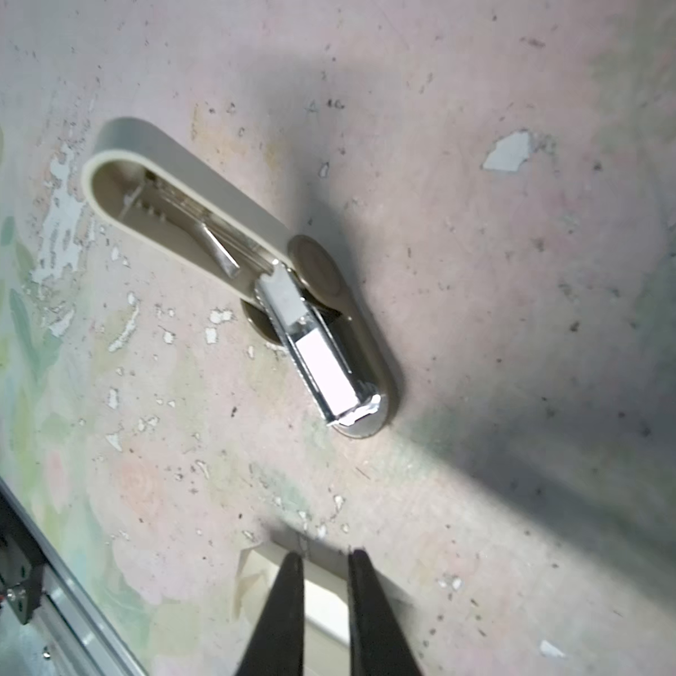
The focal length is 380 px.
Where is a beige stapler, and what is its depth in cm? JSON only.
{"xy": [151, 188], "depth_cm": 8.9}
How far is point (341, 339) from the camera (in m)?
0.126
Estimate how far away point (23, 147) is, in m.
0.244
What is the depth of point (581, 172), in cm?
9.9
